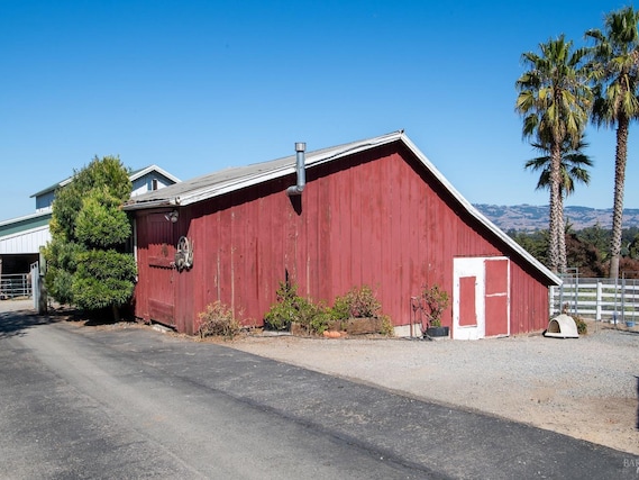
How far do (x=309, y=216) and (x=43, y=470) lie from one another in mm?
9612

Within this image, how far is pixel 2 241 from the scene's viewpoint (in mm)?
27107

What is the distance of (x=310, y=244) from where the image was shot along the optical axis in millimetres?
14249

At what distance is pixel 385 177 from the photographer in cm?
1566

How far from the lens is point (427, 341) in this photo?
552 inches

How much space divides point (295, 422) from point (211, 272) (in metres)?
6.43

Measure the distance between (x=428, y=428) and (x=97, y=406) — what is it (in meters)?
3.99

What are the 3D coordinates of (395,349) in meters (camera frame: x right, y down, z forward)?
(1.52, 2.17, 11.88)

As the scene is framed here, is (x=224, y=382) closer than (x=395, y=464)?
No

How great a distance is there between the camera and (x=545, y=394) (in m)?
8.20

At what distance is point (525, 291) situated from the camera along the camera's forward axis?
19361mm

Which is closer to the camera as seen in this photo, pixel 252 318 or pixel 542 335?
pixel 252 318

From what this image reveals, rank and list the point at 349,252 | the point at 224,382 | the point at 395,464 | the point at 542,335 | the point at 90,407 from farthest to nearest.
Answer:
1. the point at 542,335
2. the point at 349,252
3. the point at 224,382
4. the point at 90,407
5. the point at 395,464

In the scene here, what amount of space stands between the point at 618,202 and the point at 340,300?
2032cm

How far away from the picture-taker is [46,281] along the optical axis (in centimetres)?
1707

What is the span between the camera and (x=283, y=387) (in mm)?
8232

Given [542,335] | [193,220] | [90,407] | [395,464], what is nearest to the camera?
[395,464]

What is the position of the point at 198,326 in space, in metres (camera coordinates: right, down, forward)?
(-2.54, 1.81, 12.40)

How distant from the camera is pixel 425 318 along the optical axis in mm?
16697

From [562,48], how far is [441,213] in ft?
48.4

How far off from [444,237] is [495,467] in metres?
12.1

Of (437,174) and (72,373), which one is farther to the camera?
(437,174)

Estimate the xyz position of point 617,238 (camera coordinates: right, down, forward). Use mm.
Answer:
(14330, -54, 29030)
